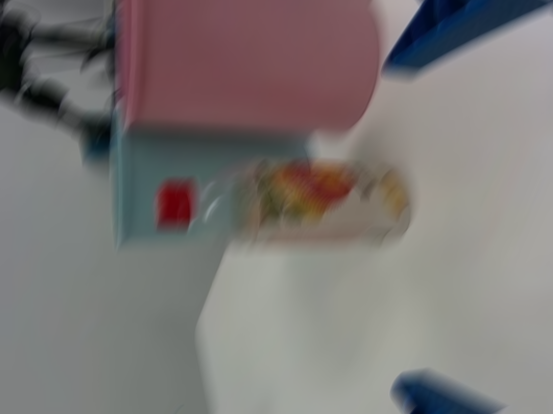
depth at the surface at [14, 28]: 82.4 centimetres
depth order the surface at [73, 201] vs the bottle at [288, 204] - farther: The surface at [73, 201]
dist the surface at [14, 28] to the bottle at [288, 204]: 81.7 centimetres
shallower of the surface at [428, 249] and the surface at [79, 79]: The surface at [428, 249]
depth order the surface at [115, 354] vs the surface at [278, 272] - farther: The surface at [115, 354]
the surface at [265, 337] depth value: 64.3 centimetres
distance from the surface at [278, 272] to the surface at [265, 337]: 11.9 centimetres
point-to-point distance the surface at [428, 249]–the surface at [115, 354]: 136.4 centimetres
